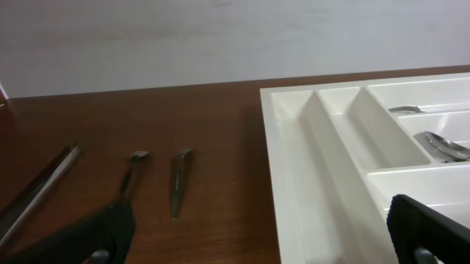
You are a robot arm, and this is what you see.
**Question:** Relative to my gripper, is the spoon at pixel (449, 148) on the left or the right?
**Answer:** right

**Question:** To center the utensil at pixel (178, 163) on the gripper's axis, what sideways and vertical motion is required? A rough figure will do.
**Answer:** 12 centimetres left; 16 centimetres down

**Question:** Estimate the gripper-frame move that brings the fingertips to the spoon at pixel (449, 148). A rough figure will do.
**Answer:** 25 centimetres right; 13 centimetres down; 23 centimetres forward

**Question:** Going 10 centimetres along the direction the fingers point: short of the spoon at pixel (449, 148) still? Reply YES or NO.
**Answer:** YES

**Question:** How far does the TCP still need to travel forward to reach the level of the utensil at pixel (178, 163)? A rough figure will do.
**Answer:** around 24 centimetres

